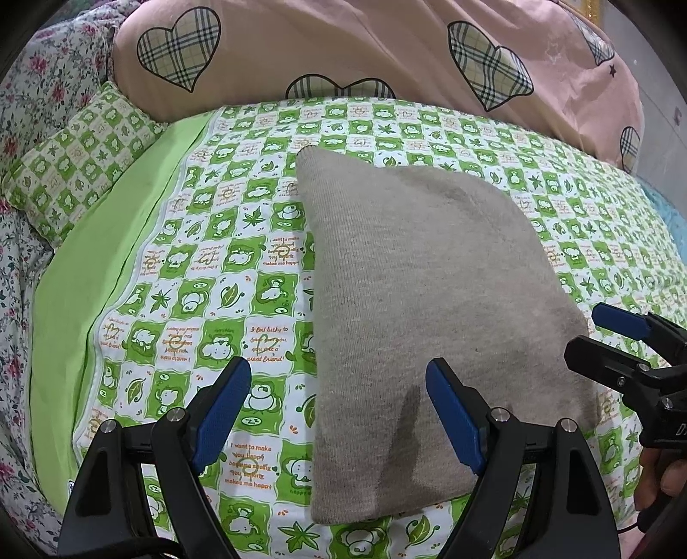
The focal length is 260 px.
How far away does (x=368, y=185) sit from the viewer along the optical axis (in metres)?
0.242

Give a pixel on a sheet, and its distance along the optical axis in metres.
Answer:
[206, 267], 0.253 metres

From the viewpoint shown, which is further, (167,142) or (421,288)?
(167,142)

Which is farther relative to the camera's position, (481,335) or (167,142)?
(167,142)

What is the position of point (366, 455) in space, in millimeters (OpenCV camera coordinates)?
(16, 96, 133)

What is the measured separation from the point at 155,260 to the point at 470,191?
1.179 feet

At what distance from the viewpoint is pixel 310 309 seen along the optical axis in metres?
0.228

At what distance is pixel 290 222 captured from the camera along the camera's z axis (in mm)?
281

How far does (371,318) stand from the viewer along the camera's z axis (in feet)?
0.560

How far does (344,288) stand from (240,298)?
10.5 cm

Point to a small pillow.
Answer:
(77,159)

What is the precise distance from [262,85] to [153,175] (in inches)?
10.60

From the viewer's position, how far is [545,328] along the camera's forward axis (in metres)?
0.149

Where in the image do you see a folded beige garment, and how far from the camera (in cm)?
[430,310], 16.9 cm

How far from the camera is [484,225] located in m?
0.216

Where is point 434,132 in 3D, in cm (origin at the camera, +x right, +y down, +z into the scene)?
(16.3, -26.8, 37.5)

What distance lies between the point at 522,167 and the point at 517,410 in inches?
15.50

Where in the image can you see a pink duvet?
(365, 47)

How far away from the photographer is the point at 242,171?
32.7 cm

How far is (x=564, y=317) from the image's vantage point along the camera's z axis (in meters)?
0.148

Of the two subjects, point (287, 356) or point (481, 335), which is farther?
point (287, 356)
